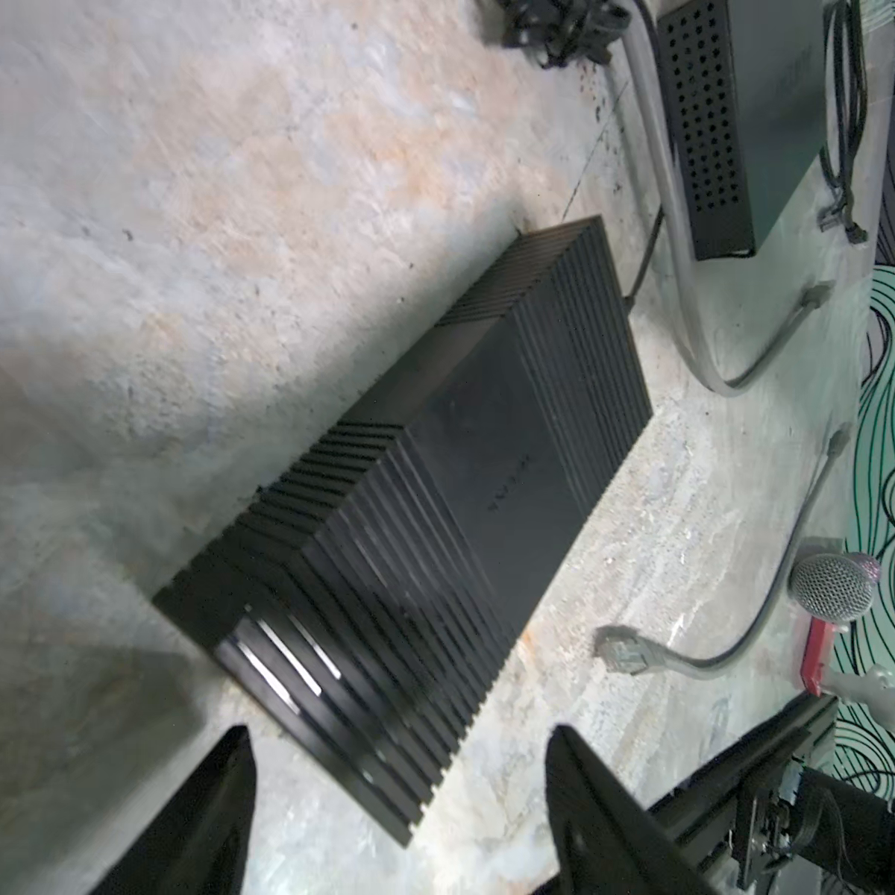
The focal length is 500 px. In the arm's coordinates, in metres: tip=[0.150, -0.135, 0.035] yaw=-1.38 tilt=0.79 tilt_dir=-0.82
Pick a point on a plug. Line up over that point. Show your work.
Plug: at (625, 652)
Going straight down, the gripper lands at: (377, 737)
Error right in the picture ≈ 0.140 m
Error up in the picture ≈ -0.031 m (measured parallel to the ground, though from here the point appears above the landing spot)
Picture right, in the arm's axes = (cos(yaw), sin(yaw)) = (cos(-1.38), sin(-1.38)) = (0.190, -0.982)
Picture up, in the arm's axes = (-sin(yaw), cos(yaw)) = (0.982, 0.190)
Move = error right × picture right + error up × picture up = 0.140 × (0.190, -0.982) + (-0.031) × (0.982, 0.190) = (-0.004, -0.143) m
Goal = tip + move = (0.150, -0.135) + (-0.004, -0.143) = (0.146, -0.278) m
Length of the move = √((-0.004)² + (-0.143)²) = 0.143 m
Lined up already (within 0.02 m)? 0.143 ≥ 0.02, so no
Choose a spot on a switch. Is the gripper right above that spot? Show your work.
Switch: at (476, 465)
Going straight down, the gripper lands at: (377, 737)
Error right in the picture ≈ 0.028 m
Error up in the picture ≈ 0.048 m
Picture right, in the arm's axes = (cos(yaw), sin(yaw)) = (cos(-1.38), sin(-1.38)) = (0.190, -0.982)
Picture up, in the arm's axes = (-sin(yaw), cos(yaw)) = (0.982, 0.190)
Move = error right × picture right + error up × picture up = 0.028 × (0.190, -0.982) + 0.048 × (0.982, 0.190) = (0.052, -0.018) m
Goal = tip + move = (0.150, -0.135) + (0.052, -0.018) = (0.202, -0.153) m
Length of the move = √(0.052² + (-0.018)²) = 0.055 m
Lined up (within 0.02 m)? 0.055 ≥ 0.02, so no
